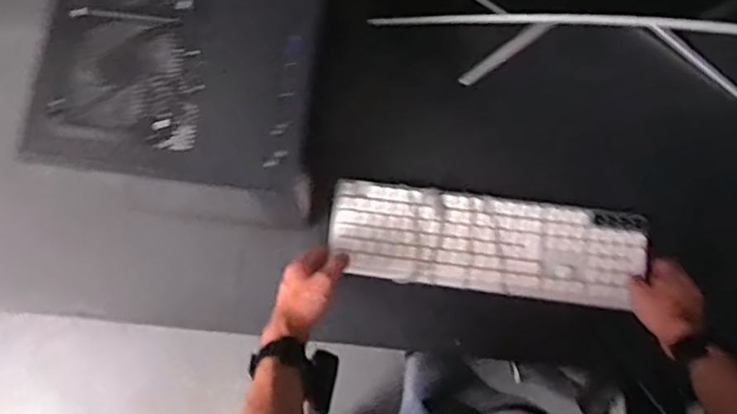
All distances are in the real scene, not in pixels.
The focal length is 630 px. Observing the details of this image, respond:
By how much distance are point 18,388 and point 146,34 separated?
1393 millimetres

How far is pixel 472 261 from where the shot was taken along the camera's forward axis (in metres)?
0.899

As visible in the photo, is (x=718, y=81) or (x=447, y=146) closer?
(x=718, y=81)

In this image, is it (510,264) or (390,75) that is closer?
(510,264)

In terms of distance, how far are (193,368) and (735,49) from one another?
1312 millimetres

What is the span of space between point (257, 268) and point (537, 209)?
405 mm

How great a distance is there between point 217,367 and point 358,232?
0.824m

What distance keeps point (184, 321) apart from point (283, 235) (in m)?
0.186

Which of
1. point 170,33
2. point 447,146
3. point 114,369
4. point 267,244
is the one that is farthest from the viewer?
point 114,369

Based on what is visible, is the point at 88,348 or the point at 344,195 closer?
the point at 344,195

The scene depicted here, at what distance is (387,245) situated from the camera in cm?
89.3

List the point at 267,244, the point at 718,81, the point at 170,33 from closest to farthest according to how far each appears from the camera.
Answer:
the point at 170,33 → the point at 267,244 → the point at 718,81

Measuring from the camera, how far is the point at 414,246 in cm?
89.3

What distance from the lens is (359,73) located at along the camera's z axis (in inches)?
43.35

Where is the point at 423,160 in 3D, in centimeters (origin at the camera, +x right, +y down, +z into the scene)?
(10.1, -8.9, 117.1)

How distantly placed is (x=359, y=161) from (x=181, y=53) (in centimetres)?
59.7

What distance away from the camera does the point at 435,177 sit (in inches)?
46.31

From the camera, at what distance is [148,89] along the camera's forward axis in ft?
1.937

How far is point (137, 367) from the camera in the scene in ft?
5.222

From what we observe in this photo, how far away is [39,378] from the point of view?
1.624 m

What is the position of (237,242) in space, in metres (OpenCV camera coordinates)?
(-0.187, 0.049, 0.883)

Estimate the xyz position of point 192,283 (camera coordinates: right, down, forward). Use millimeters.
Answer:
(-250, 108, 882)

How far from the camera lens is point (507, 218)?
0.907m
